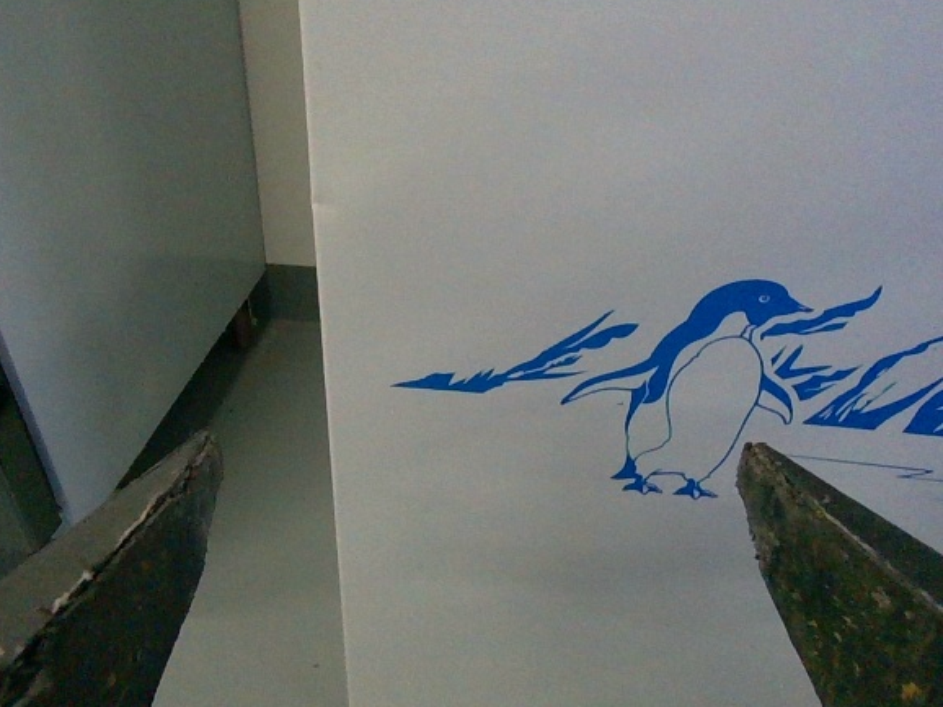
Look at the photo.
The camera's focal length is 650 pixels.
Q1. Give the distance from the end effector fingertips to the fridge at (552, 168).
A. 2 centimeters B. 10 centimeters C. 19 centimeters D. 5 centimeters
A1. C. 19 centimeters

